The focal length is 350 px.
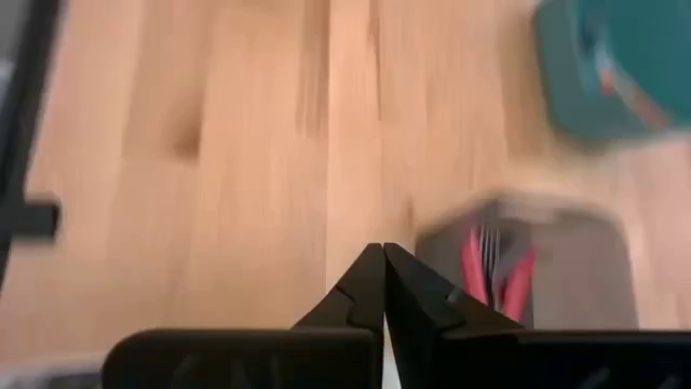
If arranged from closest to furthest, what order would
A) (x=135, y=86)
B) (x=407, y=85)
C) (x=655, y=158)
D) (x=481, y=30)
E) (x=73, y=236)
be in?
1. (x=73, y=236)
2. (x=135, y=86)
3. (x=407, y=85)
4. (x=481, y=30)
5. (x=655, y=158)

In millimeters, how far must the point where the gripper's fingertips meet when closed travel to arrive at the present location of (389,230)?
178

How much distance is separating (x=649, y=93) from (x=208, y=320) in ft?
1.681

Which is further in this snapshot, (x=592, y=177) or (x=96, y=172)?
(x=592, y=177)

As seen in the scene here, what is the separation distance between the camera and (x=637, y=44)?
0.415 meters

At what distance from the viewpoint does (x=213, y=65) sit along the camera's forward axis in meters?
0.263

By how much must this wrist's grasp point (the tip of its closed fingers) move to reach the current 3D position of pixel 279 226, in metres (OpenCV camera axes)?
(-0.061, 0.003, 0.146)

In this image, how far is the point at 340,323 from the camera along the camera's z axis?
6.0 cm

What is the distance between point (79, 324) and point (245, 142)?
0.151 metres

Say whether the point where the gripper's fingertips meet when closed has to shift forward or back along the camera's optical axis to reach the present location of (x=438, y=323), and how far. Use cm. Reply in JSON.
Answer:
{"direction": "back", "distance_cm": 4.8}

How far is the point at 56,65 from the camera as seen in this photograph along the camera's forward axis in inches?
8.86

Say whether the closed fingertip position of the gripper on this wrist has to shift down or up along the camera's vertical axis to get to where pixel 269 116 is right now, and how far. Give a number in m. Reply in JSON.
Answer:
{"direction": "up", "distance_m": 0.080}

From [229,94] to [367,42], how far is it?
0.136 metres

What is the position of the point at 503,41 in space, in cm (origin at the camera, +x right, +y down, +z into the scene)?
(17.0, -17.0, 38.5)

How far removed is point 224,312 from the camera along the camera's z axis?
0.754 ft

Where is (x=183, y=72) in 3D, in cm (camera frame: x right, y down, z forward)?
(-12.0, -8.9, 25.3)

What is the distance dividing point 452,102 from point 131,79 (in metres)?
0.269

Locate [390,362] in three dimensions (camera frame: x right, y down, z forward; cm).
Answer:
(3.0, 12.2, 25.9)

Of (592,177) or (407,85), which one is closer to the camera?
(407,85)

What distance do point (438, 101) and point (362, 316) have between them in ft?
0.999

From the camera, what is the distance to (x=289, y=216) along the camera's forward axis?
0.259 meters

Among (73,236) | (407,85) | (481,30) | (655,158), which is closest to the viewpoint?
(73,236)

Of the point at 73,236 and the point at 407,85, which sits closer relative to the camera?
the point at 73,236

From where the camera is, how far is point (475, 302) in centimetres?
6.9

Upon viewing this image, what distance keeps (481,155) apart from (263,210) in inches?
8.35

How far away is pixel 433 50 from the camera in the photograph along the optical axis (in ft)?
1.132

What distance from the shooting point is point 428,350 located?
0.064m
